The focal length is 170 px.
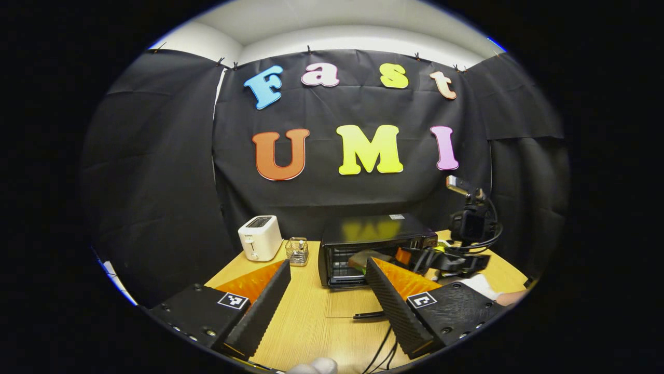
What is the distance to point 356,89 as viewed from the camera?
780 mm

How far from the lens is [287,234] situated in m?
0.839

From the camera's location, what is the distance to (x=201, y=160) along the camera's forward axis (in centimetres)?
64.9

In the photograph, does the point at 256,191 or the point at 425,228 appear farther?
the point at 256,191

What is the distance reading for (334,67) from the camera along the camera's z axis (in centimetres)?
76.2

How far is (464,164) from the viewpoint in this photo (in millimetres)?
775

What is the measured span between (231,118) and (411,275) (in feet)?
3.489

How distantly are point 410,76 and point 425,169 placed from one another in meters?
0.734

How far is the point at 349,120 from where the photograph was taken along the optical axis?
0.809 metres

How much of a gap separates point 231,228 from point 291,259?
0.509 metres

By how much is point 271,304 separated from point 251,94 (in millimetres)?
1102

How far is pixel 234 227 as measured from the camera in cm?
83.4

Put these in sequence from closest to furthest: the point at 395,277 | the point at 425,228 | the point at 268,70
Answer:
the point at 395,277, the point at 425,228, the point at 268,70

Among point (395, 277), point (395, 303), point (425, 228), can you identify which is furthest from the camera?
point (425, 228)

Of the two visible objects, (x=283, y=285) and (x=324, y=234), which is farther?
(x=324, y=234)

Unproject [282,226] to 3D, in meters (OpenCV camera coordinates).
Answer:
(-0.249, 0.217, 0.835)

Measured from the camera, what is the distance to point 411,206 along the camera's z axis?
0.803 m

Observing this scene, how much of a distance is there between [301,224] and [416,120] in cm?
91.7

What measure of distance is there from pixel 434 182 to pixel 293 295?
889mm

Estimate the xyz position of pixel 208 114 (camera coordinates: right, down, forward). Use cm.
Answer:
(-68.3, -48.3, 65.0)

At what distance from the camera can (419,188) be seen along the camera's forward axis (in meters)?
0.790

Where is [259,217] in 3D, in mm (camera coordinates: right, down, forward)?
(-321, 141, 700)

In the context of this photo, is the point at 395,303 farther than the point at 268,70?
No
